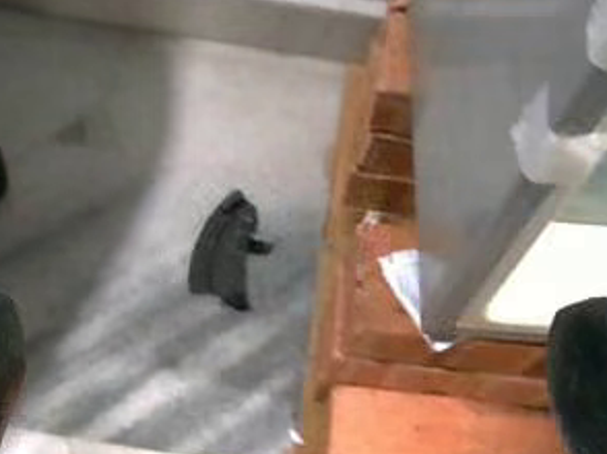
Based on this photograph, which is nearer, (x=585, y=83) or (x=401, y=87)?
(x=585, y=83)

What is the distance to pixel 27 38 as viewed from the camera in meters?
0.933

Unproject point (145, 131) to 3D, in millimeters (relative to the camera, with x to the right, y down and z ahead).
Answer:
(-171, -103, 899)

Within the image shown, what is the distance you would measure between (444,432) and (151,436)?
0.260 metres

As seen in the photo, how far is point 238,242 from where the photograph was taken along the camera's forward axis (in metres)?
0.847

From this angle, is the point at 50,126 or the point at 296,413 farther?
the point at 50,126

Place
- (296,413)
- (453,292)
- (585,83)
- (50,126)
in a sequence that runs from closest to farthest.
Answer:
1. (585,83)
2. (453,292)
3. (296,413)
4. (50,126)

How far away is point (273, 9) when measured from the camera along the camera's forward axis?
2.971ft

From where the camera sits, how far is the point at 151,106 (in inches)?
35.93

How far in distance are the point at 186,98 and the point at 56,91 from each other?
14.2 cm

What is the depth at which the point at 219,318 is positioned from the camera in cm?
81.3

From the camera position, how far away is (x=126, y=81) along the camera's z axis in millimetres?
924

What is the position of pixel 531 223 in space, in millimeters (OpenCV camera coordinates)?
(120, -1, 459)

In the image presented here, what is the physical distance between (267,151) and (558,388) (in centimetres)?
81.1

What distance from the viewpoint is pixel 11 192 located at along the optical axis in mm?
848

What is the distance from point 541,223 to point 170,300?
1.461 feet

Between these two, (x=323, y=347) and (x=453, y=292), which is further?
(x=323, y=347)

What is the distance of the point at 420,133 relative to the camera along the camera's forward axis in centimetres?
66.5

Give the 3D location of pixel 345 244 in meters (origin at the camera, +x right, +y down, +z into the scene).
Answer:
(0.035, 0.016, 0.736)

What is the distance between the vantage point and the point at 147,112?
0.909m

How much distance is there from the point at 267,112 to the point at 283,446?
36.7 centimetres

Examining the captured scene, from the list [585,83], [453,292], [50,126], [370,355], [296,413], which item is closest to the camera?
[585,83]

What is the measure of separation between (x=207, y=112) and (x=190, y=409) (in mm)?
331
